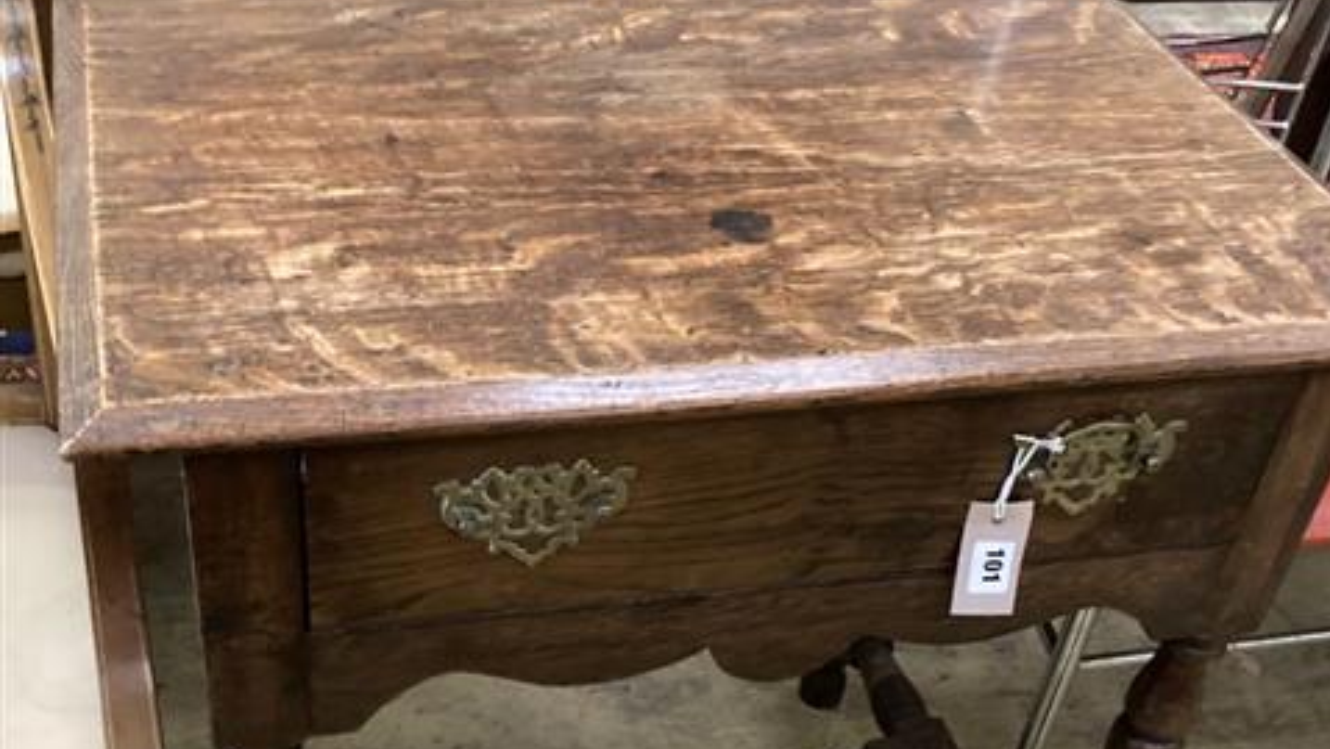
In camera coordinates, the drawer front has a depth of 1.48 metres.
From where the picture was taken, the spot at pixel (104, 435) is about 1.29 metres away.
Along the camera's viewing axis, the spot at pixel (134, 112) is 1.53 metres out.
